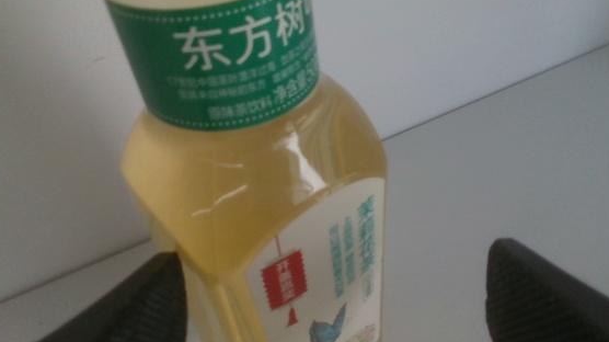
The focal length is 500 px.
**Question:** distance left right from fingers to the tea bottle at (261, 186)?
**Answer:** 18 millimetres left

